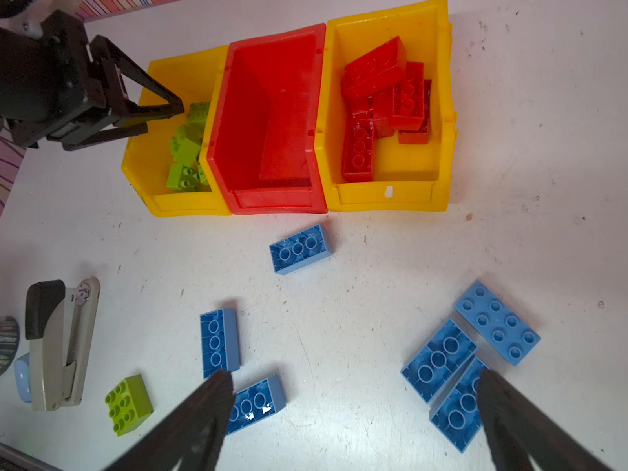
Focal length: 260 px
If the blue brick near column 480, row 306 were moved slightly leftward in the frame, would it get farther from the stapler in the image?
no

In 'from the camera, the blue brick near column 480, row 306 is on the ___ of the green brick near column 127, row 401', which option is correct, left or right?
right

